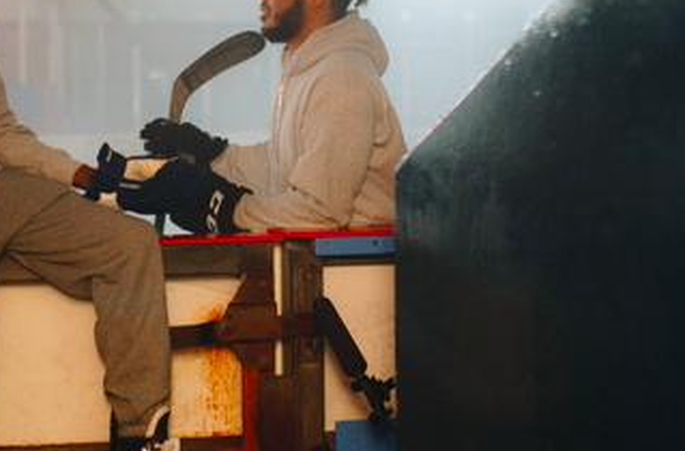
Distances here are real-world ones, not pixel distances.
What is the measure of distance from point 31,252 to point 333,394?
2.55ft

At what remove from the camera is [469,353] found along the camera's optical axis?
159 cm

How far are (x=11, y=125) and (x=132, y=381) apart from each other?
2.81ft

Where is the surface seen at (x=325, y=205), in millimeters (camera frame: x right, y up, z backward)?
(-47, 56, -3047)

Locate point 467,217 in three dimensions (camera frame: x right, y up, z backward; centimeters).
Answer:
(17, 1, -157)

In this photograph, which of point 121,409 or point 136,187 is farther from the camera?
point 136,187

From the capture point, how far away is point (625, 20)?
1.16 m

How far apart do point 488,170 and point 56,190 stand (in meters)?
1.46

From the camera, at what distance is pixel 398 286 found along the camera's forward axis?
190cm

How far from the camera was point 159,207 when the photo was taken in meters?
3.06

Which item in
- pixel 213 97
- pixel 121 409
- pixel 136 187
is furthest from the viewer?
pixel 213 97

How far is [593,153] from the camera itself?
1216 mm

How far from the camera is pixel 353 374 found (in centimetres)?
264

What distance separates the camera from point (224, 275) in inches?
105

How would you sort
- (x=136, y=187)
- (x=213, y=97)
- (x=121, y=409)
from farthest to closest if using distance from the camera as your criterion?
(x=213, y=97) → (x=136, y=187) → (x=121, y=409)

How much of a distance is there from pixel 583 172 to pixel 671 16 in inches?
8.7

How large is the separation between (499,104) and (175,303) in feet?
4.49

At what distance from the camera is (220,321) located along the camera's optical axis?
2.64 meters

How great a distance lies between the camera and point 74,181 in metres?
2.92

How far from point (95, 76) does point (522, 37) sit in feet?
43.0

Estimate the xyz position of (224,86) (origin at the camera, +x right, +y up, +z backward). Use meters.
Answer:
(-1.50, 1.76, -14.47)

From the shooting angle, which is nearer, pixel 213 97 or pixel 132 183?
pixel 132 183
